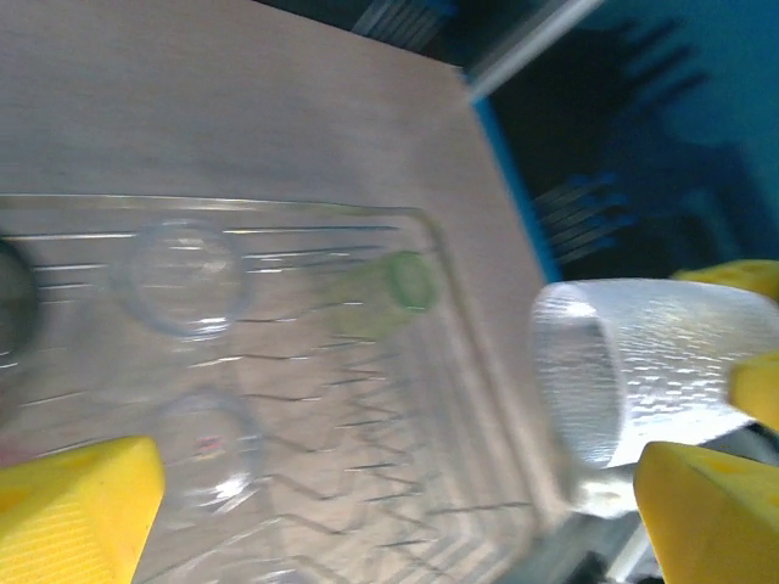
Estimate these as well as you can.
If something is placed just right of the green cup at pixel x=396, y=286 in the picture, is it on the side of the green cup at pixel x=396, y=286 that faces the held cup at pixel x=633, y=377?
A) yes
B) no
A
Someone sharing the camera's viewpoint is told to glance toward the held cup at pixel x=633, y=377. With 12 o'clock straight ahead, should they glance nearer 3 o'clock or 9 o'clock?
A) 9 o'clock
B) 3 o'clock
B
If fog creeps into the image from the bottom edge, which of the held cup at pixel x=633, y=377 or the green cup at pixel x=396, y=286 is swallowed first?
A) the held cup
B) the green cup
A
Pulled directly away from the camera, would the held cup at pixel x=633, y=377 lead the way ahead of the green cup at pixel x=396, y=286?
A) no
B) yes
A
